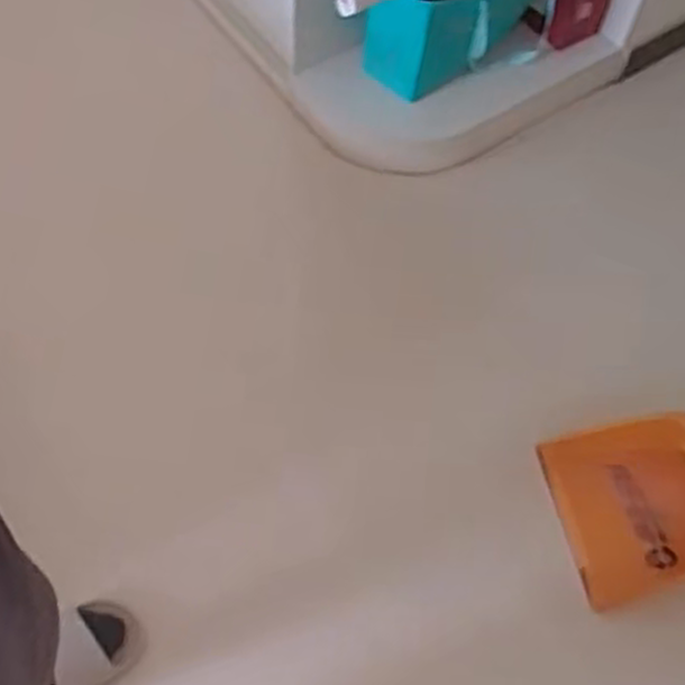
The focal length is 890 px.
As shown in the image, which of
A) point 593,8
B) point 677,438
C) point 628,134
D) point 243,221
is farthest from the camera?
point 243,221

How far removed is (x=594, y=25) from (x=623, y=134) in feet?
0.872

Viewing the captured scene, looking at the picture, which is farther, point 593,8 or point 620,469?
point 593,8

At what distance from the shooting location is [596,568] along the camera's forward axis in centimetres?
141.8

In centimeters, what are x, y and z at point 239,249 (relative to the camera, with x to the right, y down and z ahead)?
(-27.8, -25.4, 236.2)

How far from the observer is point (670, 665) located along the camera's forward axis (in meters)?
1.334

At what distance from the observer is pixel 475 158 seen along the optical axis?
1.777 meters

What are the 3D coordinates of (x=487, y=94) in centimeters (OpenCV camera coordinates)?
(28.3, -48.9, 172.2)

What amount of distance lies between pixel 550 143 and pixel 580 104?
104mm

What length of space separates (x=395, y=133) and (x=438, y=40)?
212 mm

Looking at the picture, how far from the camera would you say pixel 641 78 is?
6.378 feet

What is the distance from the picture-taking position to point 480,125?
68.39 inches

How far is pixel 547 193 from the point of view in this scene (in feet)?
6.126

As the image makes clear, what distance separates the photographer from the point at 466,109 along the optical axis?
171.5cm

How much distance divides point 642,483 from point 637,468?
0.073 feet

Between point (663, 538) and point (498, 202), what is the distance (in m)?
0.725

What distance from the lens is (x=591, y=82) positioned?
1827 millimetres

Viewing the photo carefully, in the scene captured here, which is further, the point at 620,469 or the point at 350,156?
the point at 350,156

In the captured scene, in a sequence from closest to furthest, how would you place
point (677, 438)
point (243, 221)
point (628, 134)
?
point (677, 438)
point (628, 134)
point (243, 221)

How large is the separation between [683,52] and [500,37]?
1.746 feet

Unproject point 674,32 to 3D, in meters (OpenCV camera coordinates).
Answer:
(0.734, -0.694, 1.966)

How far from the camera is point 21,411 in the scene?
1.883 m
